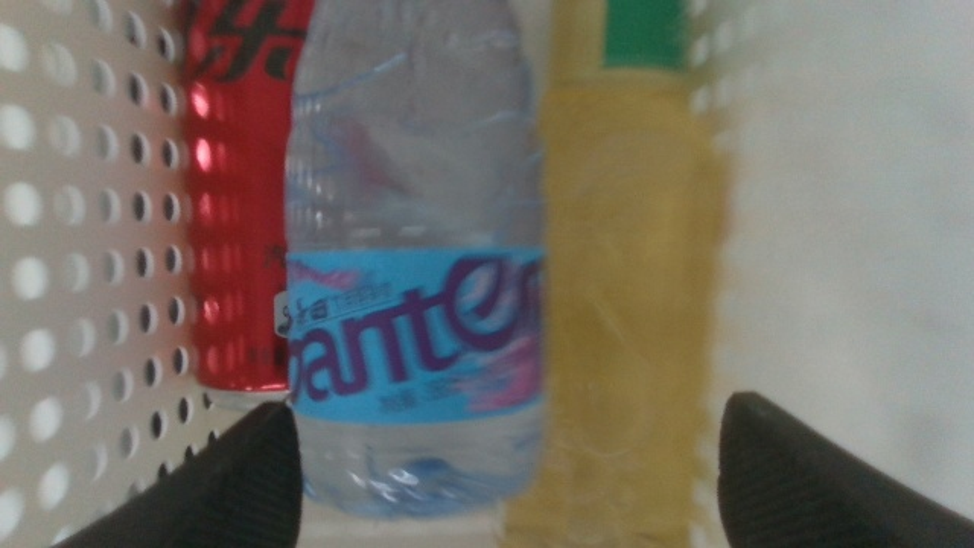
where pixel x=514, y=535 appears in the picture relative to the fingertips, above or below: below
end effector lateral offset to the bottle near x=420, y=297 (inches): left: 0.7
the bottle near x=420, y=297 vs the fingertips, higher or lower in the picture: higher
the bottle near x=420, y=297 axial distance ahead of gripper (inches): 1.6
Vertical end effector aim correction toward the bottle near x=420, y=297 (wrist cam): up
